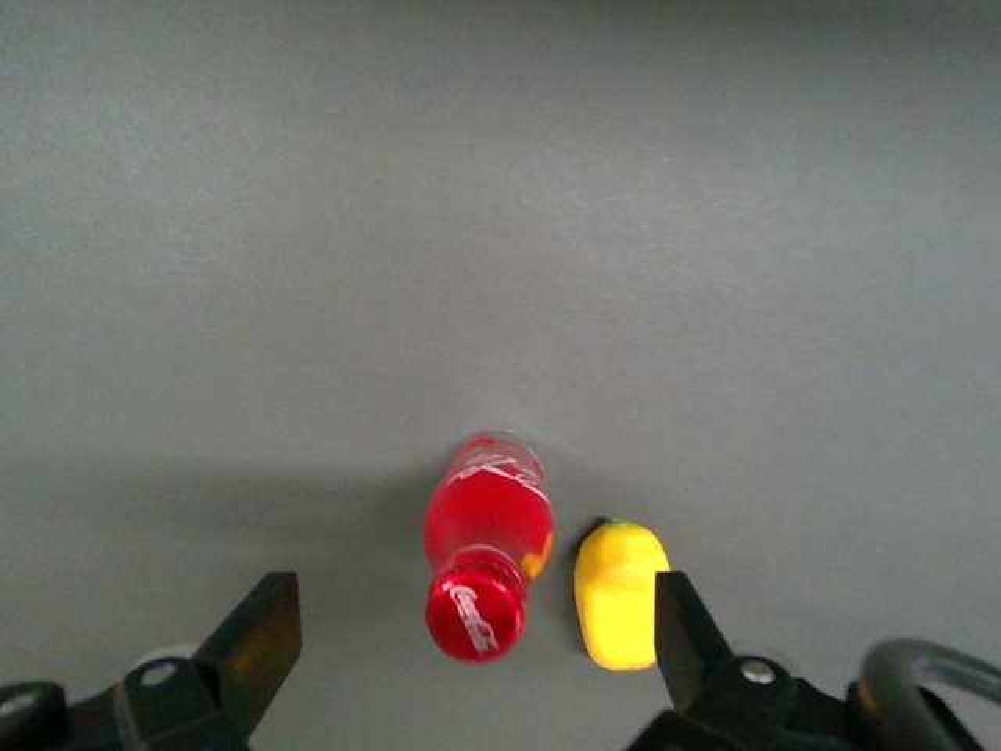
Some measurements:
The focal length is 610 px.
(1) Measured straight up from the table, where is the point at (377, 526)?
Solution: 0.0 centimeters.
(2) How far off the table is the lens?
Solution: 34.2 centimeters.
